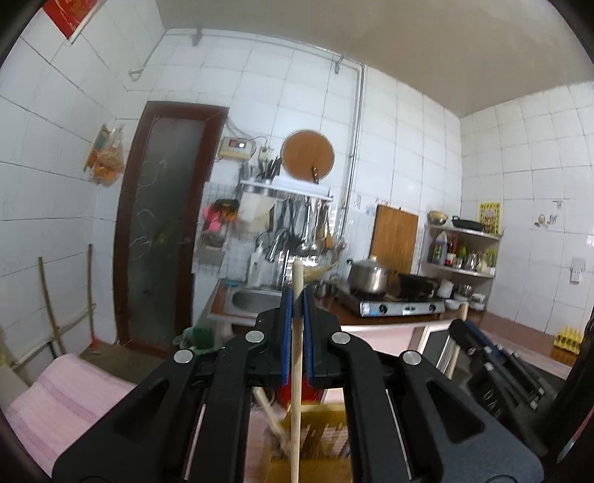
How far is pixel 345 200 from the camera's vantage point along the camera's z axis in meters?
1.56

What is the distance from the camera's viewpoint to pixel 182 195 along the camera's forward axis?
134.5 cm

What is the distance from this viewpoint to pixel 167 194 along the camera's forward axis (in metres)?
1.32

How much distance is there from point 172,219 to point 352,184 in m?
1.26

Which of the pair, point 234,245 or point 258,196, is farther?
point 234,245

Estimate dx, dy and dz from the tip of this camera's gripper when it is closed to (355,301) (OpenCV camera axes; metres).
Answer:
(0.311, 0.309, 1.033)

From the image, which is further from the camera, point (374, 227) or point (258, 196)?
point (374, 227)

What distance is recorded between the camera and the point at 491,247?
4.736 feet

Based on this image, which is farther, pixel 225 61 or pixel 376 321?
pixel 225 61

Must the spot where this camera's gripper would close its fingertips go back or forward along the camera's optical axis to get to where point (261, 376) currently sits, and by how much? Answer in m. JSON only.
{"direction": "back", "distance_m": 0.070}

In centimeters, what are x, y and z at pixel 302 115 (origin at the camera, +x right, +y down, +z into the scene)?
(4.2, -86.3, 147.1)

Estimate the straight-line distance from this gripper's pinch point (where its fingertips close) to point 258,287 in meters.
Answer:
1.28

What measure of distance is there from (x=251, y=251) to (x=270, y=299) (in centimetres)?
36.1

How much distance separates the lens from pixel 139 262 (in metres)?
1.31

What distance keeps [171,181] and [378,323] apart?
4.926 feet

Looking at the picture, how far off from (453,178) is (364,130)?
111.1 centimetres

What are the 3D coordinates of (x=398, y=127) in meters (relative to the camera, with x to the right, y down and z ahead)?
(0.867, -0.931, 1.669)

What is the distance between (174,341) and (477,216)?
2651mm

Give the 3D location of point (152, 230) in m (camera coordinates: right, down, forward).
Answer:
(-0.970, -0.040, 1.318)

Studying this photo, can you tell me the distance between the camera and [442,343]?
120.3cm

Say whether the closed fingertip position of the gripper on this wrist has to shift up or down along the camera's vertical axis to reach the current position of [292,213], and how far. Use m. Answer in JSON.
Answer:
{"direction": "up", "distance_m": 0.183}

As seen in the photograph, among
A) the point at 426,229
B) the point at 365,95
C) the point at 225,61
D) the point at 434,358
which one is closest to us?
the point at 434,358

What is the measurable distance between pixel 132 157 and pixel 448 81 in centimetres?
267.6

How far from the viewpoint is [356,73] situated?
1551 mm

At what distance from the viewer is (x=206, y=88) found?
1.30m

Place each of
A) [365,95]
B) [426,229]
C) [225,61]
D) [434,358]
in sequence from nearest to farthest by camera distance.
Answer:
1. [434,358]
2. [225,61]
3. [365,95]
4. [426,229]

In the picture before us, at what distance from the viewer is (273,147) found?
1.44m
